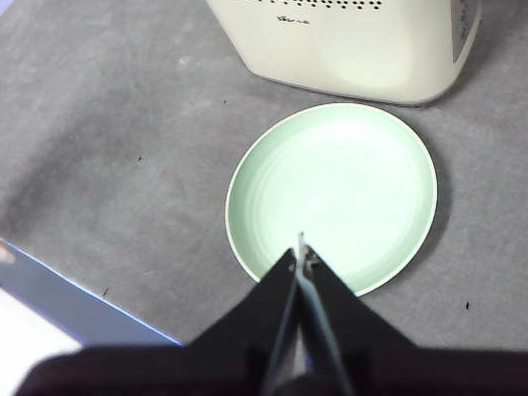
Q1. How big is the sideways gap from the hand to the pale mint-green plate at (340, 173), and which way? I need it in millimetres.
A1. 39 mm right

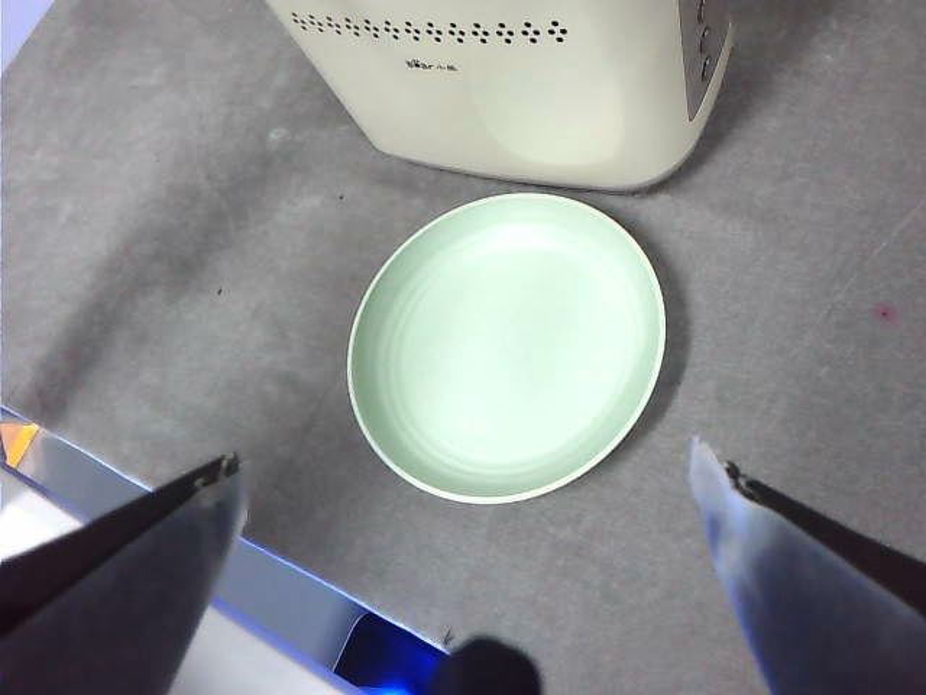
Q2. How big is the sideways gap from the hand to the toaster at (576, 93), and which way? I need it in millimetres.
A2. 52 mm right

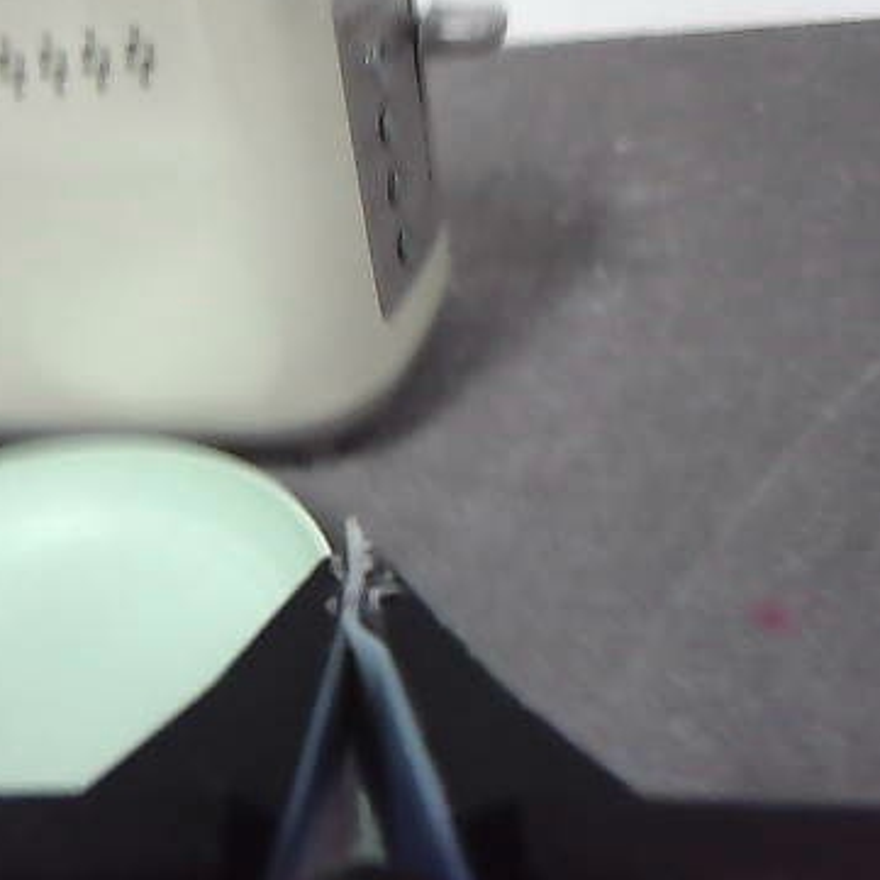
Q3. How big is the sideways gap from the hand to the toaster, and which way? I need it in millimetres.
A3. 79 mm left

